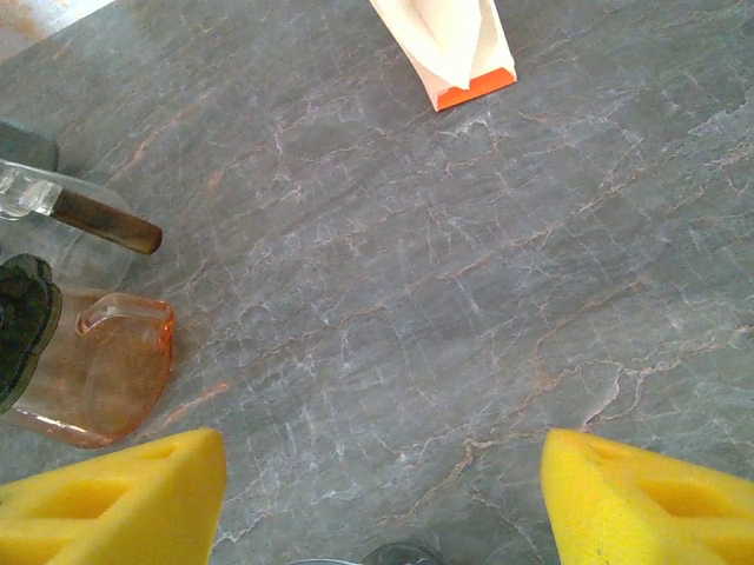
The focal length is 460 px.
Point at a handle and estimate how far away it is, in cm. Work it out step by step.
Position in the image: (77, 211)
Opposite edges: (102, 237), (114, 208)
Span in pixels = √((114 - 102)² + (237 - 208)²) = 31 px
Physical span ≈ 2.0 cm
Distance from the camera = focal length · physical span / span in pixels = 460 · 2.0 / 31 = 29.7 cm
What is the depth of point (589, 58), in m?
0.28
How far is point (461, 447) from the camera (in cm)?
22.2
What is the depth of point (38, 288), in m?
0.24
